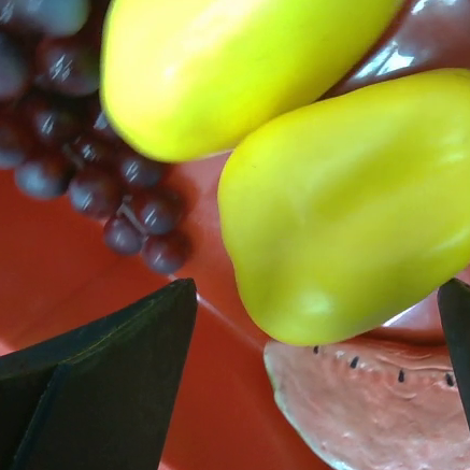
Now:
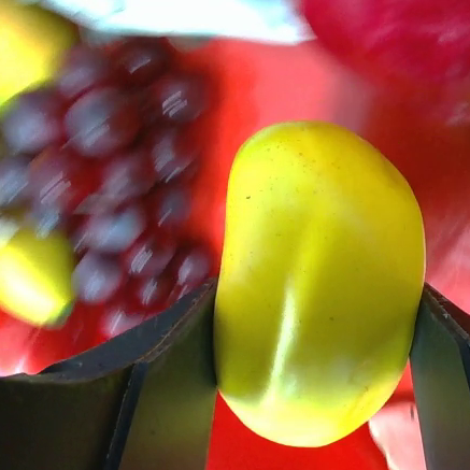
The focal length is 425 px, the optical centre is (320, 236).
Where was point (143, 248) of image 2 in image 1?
[65, 54]
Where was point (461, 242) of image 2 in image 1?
hidden
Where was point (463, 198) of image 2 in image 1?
hidden
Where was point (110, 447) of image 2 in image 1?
on the gripper
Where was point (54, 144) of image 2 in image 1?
out of view
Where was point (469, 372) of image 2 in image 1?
on the gripper
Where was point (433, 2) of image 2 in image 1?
out of view
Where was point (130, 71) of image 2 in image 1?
out of view
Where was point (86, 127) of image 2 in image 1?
out of view
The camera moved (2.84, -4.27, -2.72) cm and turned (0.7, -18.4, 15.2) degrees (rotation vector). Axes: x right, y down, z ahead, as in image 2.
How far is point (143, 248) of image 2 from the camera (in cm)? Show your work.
Match in image 1: (65, 54)
Lens distortion: small
With the camera's turn undone = (65, 54) rotated by (-0.7, 18.4, -15.2) degrees = (194, 130)
Parallax in y = 130 − 248 = -118 px
Pixels from centre = 130 − 236 = -106 px
Depth = (focal length × move down − pixels from centre × move ahead) ÷ parallax = (425 × (-4.27) − (-106) × (-2.72)) ÷ (-118) = (-1814.75 − 288.32) ÷ (-118) = -2103.07 ÷ (-118) = 17.8 cm
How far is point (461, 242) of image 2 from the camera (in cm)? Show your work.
Match in image 1: hidden, so can't triangulate
Depth by eye ≈ 17.1 cm
